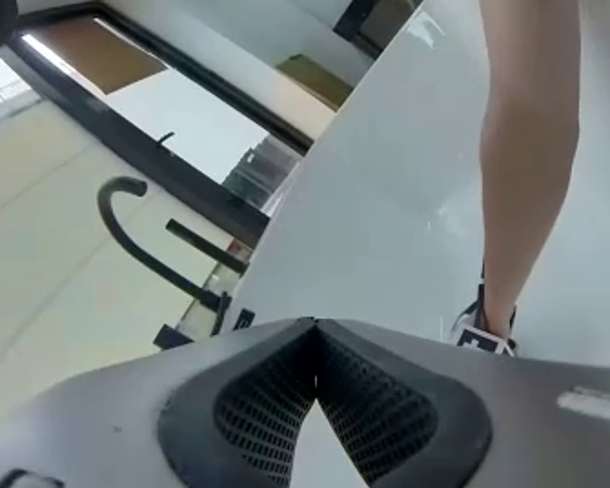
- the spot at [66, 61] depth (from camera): 1.00 m.
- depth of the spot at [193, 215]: 1.22 m.
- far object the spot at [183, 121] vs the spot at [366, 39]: The spot at [366, 39].
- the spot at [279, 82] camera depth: 1.54 m.
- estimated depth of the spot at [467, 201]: 0.95 m.
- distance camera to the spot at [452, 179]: 0.93 m.
